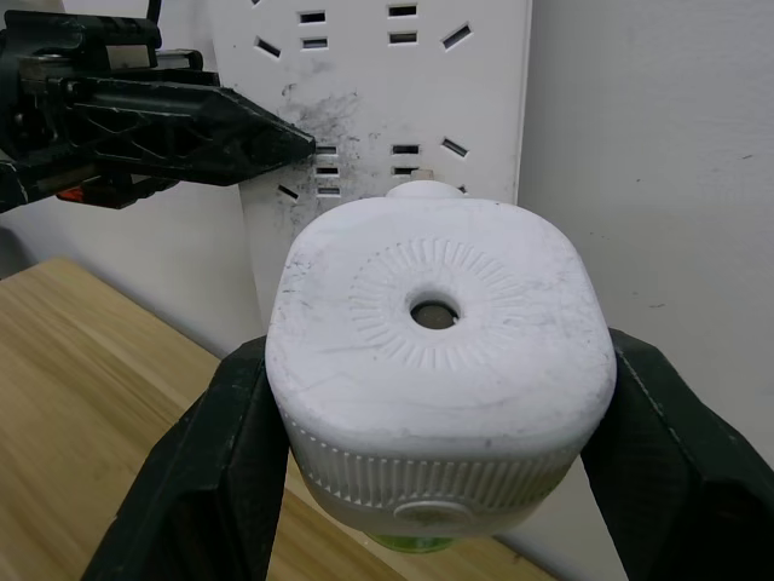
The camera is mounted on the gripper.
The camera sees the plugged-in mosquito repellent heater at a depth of 2.7in.
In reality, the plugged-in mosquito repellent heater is 2.1in wide.
